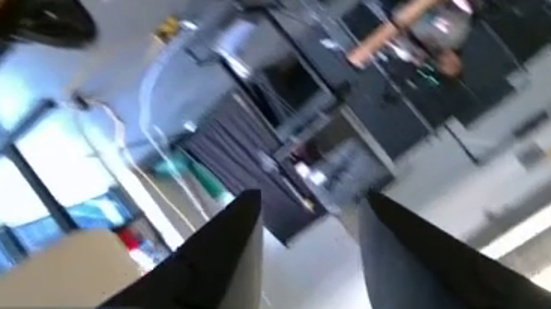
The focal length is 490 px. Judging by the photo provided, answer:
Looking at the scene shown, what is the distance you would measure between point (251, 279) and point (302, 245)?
15.624ft

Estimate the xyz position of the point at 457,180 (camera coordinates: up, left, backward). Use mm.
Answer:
(-210, -1490, -4031)

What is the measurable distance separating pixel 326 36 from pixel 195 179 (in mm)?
2525

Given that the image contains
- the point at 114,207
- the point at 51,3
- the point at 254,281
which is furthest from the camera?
the point at 114,207

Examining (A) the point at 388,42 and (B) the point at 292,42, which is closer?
(A) the point at 388,42

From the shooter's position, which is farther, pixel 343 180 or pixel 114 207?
pixel 114 207

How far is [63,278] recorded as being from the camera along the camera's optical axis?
0.245 meters

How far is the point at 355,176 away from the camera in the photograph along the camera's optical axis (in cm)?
331.8

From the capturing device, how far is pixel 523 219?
3.905 metres

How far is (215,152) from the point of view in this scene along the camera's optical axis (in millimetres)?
4311

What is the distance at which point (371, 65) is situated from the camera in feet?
11.063

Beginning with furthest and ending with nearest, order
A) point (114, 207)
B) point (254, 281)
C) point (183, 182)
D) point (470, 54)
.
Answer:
point (183, 182) → point (114, 207) → point (470, 54) → point (254, 281)

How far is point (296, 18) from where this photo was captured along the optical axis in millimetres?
3391

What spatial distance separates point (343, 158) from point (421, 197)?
1.184 metres

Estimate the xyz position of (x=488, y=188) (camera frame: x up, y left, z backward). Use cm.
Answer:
(-26.9, -172.9, -398.5)

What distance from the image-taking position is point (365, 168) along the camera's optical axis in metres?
3.315

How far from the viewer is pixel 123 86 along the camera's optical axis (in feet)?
10.122

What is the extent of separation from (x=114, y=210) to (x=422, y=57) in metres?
3.107

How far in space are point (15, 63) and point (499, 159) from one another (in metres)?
3.488

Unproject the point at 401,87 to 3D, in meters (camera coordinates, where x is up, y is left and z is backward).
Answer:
(0.490, -0.916, -3.536)

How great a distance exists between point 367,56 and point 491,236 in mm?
2098

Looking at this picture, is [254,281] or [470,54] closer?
[254,281]

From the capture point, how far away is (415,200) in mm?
4149
